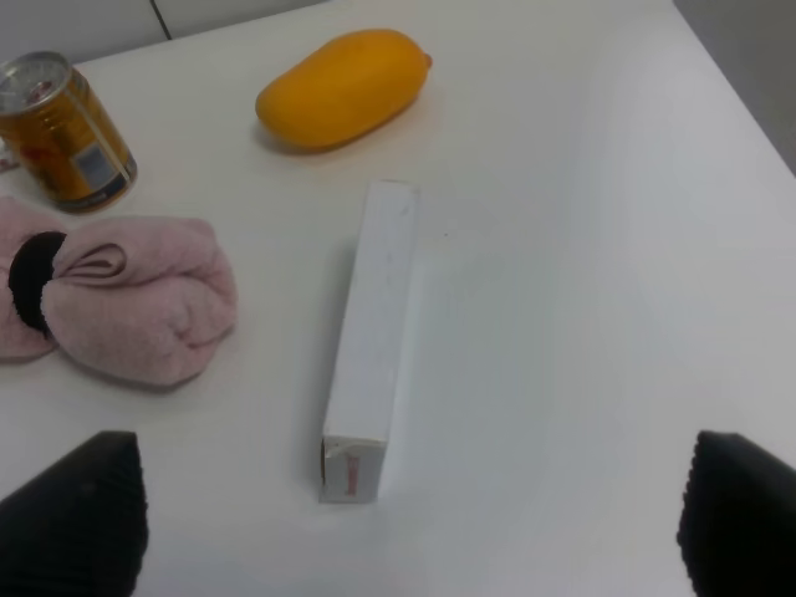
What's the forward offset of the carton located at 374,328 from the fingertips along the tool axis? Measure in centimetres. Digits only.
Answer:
22.8
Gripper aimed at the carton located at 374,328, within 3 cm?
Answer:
nope
